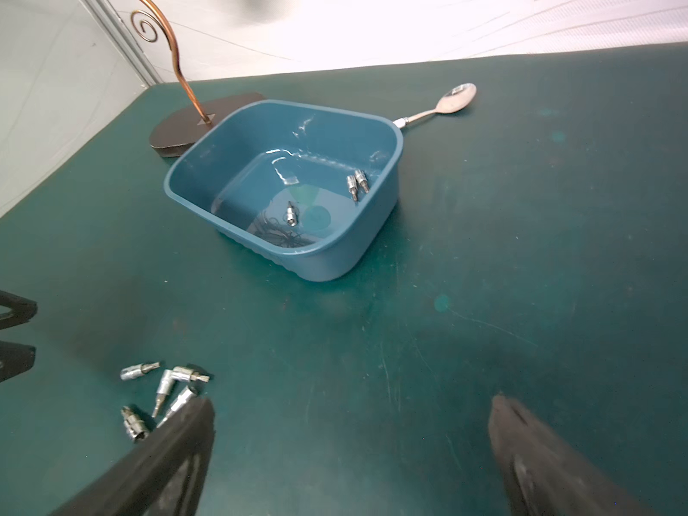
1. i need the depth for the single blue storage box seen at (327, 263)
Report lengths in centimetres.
24.2
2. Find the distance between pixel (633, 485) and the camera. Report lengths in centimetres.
16.1
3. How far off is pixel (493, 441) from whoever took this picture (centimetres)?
9.8
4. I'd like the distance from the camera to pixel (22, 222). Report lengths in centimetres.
46.3
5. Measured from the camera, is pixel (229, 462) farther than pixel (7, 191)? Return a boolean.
False
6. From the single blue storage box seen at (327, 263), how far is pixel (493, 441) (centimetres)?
16.6
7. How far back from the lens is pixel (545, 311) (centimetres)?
21.9
